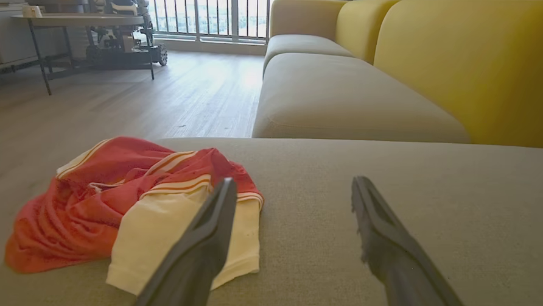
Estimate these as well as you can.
the garment at pixel (134, 209) depth value:
28.8 cm
camera depth of the surface at (72, 153):
129.8 cm
the surface at (72, 246) depth estimate:
28.0 cm
